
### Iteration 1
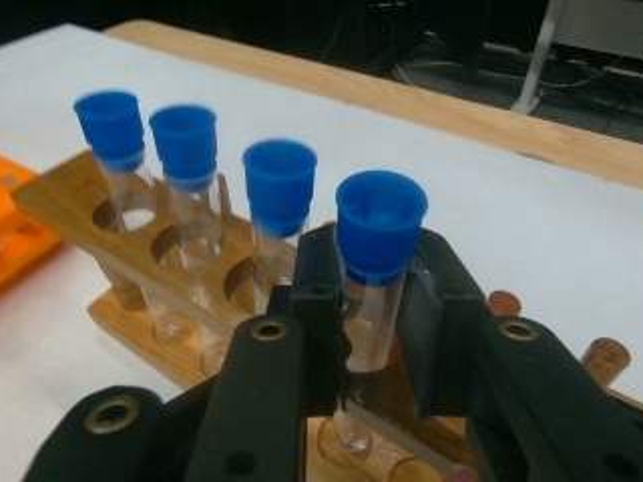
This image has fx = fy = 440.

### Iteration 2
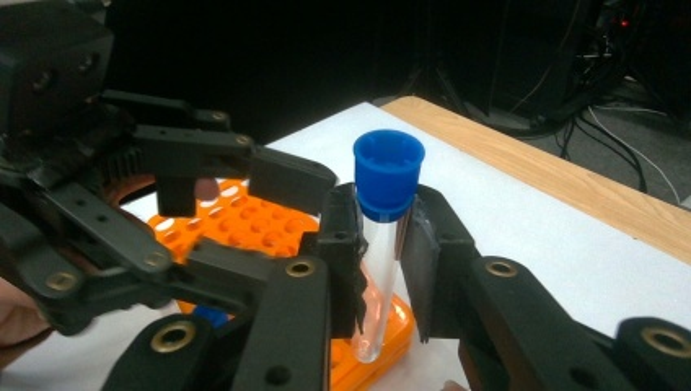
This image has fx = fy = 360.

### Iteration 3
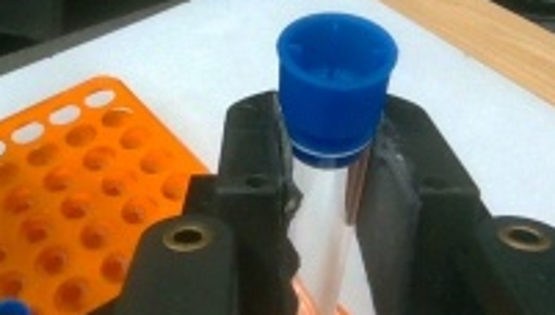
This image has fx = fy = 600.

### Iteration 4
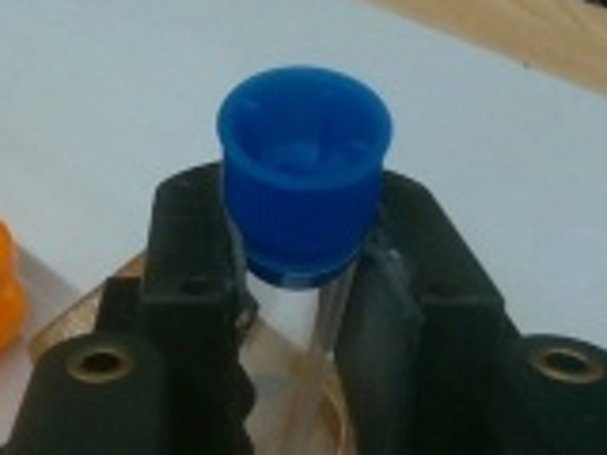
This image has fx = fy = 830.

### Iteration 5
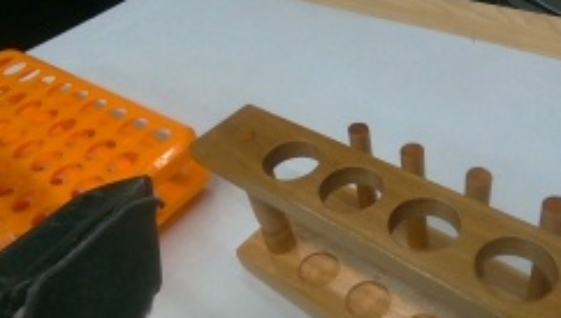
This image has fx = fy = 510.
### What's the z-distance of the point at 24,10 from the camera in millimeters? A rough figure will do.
1186

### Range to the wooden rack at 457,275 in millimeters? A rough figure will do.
137

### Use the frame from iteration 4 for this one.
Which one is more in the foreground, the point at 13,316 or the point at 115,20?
point at 13,316

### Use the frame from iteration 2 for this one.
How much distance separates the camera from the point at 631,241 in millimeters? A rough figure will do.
315

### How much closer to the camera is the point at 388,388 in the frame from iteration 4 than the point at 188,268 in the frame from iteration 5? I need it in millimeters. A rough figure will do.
199

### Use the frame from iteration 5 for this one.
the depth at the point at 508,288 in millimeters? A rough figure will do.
205

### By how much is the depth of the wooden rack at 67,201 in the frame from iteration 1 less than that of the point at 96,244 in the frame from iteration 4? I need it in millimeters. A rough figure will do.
129

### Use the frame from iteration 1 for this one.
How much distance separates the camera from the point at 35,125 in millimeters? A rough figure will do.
361

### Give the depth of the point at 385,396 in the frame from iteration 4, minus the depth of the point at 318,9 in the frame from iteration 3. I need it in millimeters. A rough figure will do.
-408

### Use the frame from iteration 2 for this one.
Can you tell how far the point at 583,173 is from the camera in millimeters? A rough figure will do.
422

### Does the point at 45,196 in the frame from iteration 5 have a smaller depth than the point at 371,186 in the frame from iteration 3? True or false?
false

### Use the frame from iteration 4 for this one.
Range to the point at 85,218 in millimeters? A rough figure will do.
289

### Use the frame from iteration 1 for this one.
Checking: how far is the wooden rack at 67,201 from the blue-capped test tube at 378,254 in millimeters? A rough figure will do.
129

